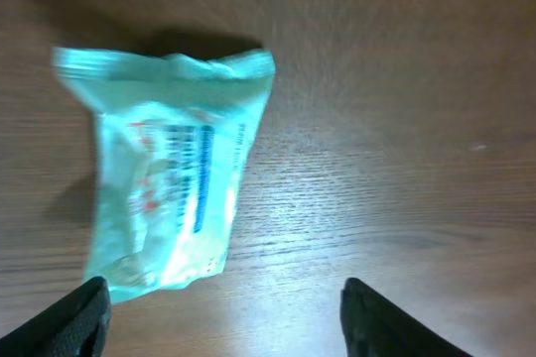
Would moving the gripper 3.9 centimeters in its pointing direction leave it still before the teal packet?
Yep
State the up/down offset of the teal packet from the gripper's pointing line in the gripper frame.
Up by 4.5 centimeters
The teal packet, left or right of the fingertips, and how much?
Left by 1.8 centimeters
